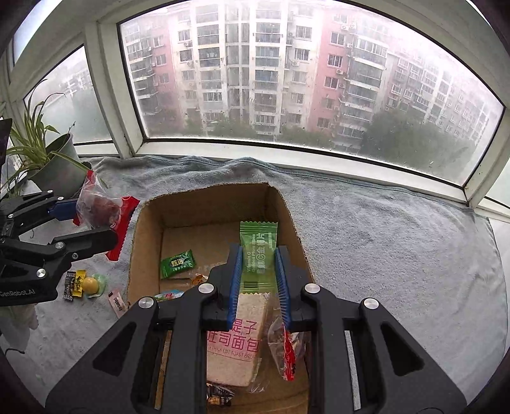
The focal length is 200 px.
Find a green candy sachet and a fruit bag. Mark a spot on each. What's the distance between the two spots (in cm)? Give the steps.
Green candy sachet: pixel (258, 252), depth ≈ 11.1 cm
Fruit bag: pixel (96, 207), depth ≈ 10.3 cm
Offset in the image plane ≈ 11.4 cm
Depth offset = 11.1 - 10.3 = 0.8 cm
Distance = √(offset in the image plane² + depth offset²) = √(11.4² + 0.8²) = 11.4 cm
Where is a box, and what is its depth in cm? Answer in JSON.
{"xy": [146, 242], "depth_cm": 19.9}
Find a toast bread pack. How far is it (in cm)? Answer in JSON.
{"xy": [235, 338], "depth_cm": 13.7}
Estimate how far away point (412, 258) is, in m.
0.222
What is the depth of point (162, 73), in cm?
26.3
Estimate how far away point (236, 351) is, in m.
0.129
